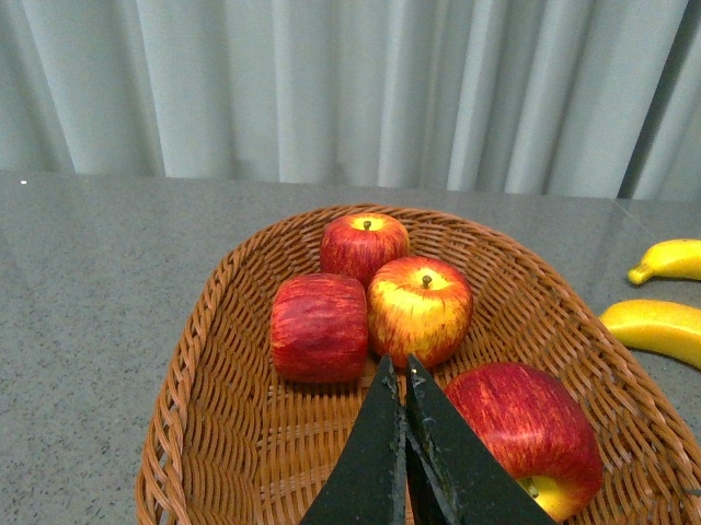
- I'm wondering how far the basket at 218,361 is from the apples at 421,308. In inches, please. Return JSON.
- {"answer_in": 4.7}
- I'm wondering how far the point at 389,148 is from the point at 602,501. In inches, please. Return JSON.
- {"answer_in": 19.5}
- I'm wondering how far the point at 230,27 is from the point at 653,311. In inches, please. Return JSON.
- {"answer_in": 22.3}
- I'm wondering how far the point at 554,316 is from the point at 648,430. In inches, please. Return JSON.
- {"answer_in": 3.7}
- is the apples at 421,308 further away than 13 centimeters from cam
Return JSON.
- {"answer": true}
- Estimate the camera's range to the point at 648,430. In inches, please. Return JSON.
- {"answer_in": 7.9}
